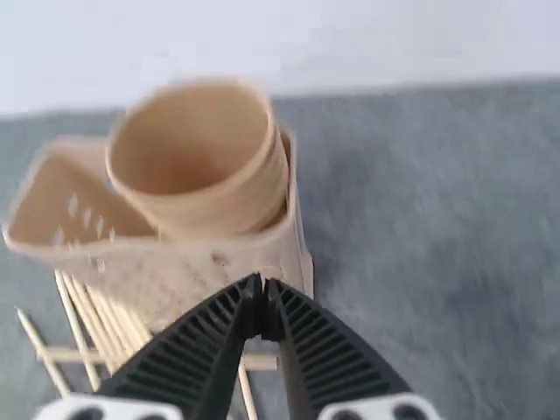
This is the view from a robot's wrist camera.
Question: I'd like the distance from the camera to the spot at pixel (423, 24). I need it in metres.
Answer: 0.409 metres

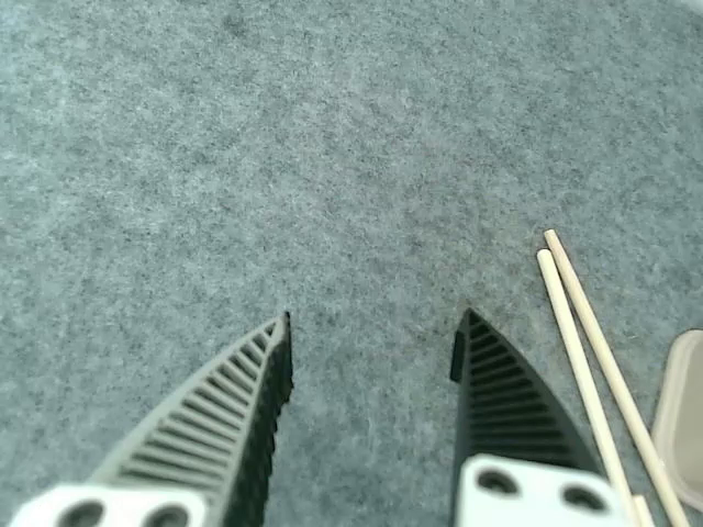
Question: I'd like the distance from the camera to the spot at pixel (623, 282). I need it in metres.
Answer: 0.201 metres

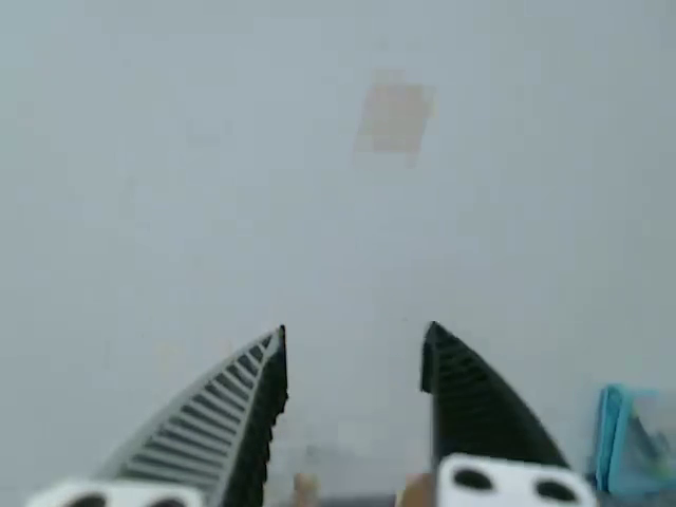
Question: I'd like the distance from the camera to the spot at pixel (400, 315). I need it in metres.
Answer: 0.442 metres

